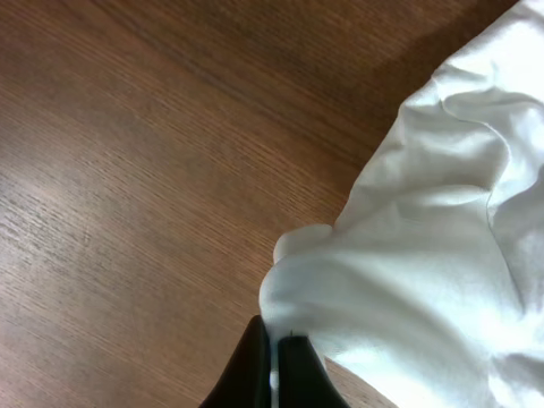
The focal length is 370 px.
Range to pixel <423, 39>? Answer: 17.6cm
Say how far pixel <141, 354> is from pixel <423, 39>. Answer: 24.4cm
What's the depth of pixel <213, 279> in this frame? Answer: 21.8cm
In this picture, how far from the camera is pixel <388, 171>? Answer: 18.5cm
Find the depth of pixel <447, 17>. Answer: 17.2cm
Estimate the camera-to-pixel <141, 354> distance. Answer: 23.7cm
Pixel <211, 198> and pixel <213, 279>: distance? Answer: 4.8cm
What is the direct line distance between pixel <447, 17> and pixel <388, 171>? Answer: 7.8cm
